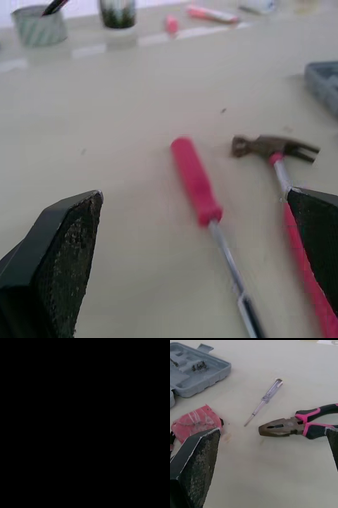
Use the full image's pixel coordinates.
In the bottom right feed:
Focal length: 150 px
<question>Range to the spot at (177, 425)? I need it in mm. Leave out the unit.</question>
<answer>191</answer>
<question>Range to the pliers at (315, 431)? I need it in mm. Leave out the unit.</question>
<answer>186</answer>
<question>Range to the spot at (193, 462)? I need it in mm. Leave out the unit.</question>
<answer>63</answer>
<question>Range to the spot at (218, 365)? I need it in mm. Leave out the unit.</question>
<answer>319</answer>
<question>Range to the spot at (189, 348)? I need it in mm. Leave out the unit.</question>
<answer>347</answer>
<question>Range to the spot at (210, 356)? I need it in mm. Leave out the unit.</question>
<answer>325</answer>
